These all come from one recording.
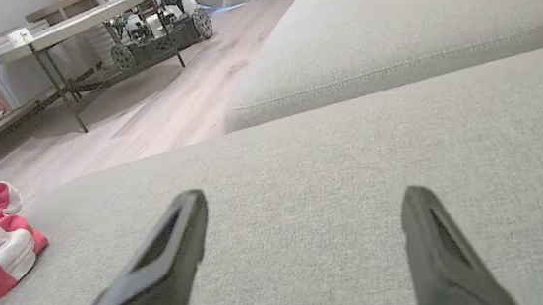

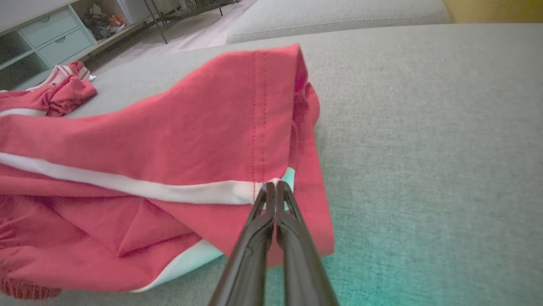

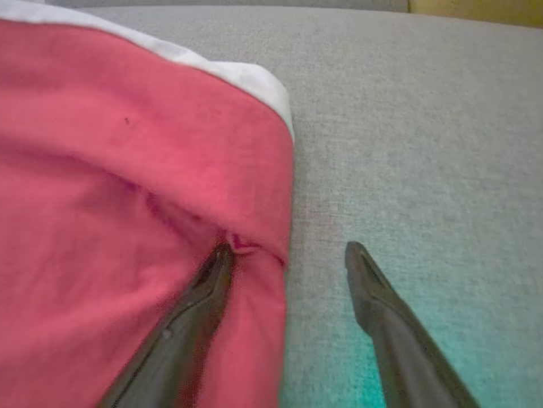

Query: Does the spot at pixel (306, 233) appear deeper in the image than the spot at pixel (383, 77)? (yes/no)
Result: No.
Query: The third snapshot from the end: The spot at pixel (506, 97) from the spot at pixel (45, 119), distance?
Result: 305 cm.
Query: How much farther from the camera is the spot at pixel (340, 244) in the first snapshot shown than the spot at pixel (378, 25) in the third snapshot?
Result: 11 cm.
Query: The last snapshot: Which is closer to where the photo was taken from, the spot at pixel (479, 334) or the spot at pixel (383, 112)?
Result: The spot at pixel (479, 334).
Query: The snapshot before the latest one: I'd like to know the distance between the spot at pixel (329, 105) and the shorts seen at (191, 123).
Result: 12 cm.
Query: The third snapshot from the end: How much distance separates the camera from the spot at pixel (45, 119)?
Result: 301 cm.
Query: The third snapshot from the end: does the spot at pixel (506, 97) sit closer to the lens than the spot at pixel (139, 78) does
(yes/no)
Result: Yes.
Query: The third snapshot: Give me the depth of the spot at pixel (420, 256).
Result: 11 cm.
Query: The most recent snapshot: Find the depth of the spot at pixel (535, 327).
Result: 9 cm.
